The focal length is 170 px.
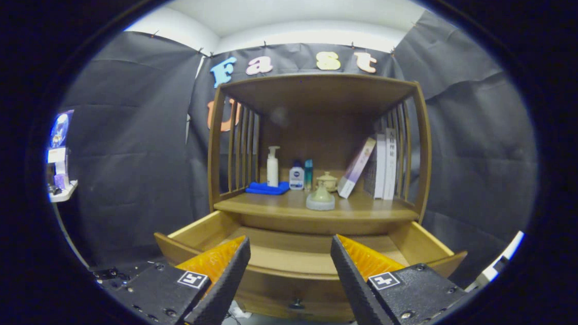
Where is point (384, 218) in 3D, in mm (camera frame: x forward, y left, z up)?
(307, -215, -143)

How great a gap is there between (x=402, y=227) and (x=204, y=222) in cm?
50.0

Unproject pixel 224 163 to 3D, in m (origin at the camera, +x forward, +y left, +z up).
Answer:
(1.074, 0.443, 0.001)

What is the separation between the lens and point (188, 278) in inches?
2.11

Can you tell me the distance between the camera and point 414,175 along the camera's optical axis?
0.813 m

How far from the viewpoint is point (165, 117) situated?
0.856 metres

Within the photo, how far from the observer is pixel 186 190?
102.4 centimetres

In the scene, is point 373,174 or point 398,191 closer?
point 398,191

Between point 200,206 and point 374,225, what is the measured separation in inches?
47.10

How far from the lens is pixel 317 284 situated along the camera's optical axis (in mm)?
137

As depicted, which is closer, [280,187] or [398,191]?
[398,191]

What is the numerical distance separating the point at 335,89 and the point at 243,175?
1.485ft

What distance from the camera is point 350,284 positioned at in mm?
70

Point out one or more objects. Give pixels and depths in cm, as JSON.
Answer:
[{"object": "pale lidded jar", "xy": [320, 198], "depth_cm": 39.8}]

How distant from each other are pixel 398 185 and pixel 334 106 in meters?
0.386

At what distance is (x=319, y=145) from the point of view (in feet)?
2.253

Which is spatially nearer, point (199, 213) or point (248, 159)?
point (248, 159)

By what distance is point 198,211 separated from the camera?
1.096 m
